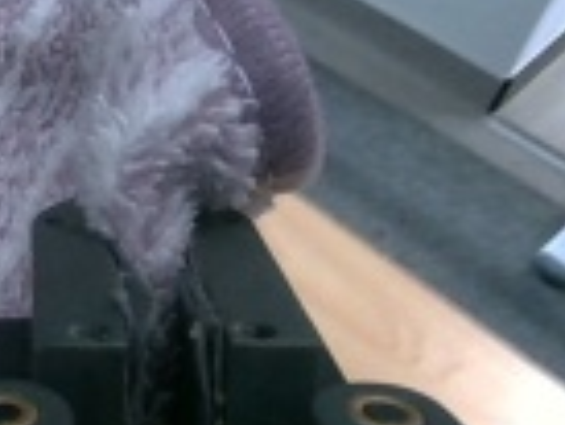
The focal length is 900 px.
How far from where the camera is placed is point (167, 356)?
92mm

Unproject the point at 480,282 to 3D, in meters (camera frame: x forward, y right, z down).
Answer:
(1.475, 0.286, 0.107)

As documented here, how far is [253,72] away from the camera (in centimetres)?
11.0

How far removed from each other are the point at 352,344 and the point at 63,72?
0.361m

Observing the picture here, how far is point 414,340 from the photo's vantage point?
474mm

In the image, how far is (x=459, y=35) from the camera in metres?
1.753

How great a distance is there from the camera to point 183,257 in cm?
9.7

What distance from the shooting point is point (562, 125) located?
5.978 feet

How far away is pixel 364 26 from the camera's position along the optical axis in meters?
1.838

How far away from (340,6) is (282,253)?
1.423 m

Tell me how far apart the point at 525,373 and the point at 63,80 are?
0.406 metres

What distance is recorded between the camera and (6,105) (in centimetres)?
11.4

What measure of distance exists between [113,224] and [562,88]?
1.910 m

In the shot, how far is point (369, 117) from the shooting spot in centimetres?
168.5

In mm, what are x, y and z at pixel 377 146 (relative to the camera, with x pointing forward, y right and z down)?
(1636, 152, -114)

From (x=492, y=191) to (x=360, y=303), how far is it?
1.196 m

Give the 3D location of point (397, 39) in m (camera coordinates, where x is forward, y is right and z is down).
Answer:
(1.810, 0.205, -0.329)
